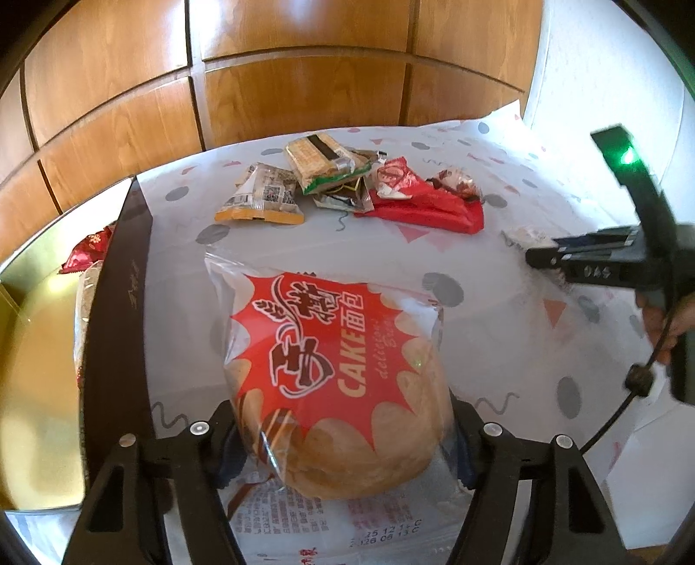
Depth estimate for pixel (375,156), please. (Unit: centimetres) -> The camera is 25.1 cm from pixel (375,156).
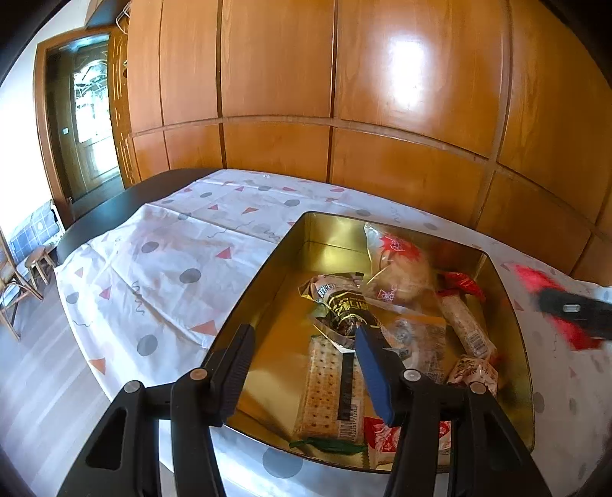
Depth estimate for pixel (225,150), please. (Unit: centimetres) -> The camera is 67.9 cm from pixel (225,150).
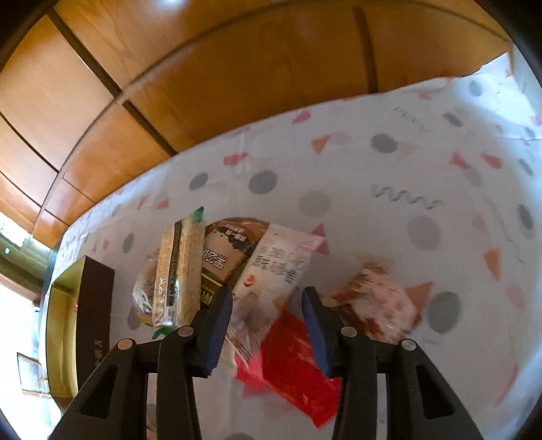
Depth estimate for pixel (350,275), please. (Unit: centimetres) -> The camera is 13.8 cm from pixel (350,275).
